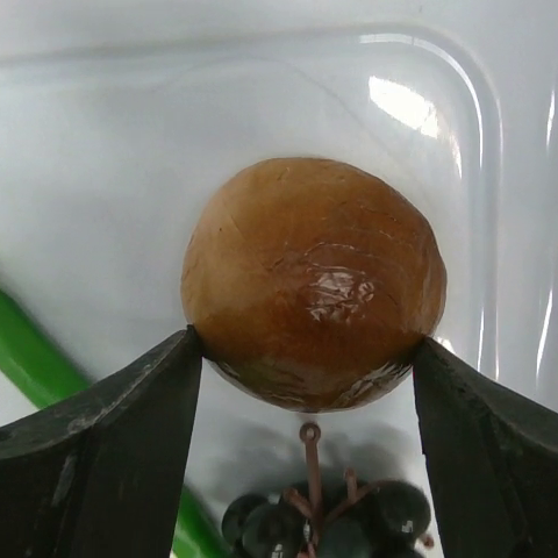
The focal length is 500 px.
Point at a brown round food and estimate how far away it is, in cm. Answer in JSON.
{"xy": [313, 270], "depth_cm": 11.8}
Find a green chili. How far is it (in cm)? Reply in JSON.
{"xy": [19, 348], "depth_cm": 14.9}
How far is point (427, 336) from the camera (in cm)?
13.8
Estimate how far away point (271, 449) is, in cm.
17.3
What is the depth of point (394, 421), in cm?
16.9
